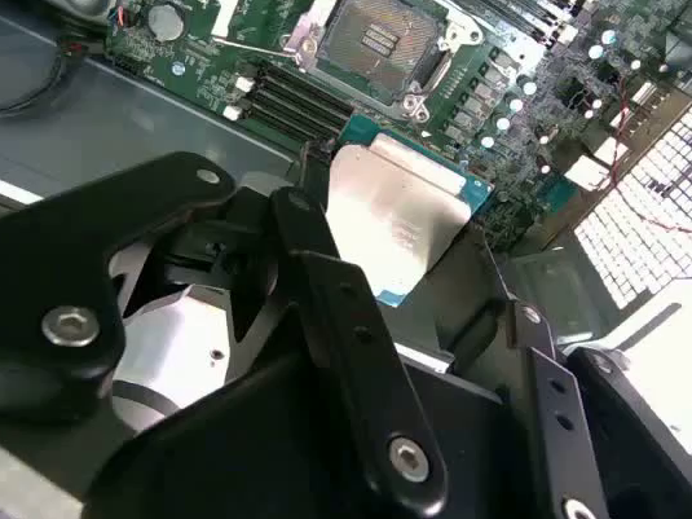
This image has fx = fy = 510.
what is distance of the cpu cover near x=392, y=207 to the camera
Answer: 15.8 centimeters.
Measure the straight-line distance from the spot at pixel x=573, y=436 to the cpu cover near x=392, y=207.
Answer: 9.1 centimeters.
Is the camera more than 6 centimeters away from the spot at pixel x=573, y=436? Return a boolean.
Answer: True
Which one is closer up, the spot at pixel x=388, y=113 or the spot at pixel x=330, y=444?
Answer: The spot at pixel x=330, y=444.
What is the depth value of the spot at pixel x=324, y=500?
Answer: 6.3 centimeters.
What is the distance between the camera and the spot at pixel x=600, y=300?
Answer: 28.1 centimeters.
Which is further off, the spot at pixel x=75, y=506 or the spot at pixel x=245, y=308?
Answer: The spot at pixel x=245, y=308.
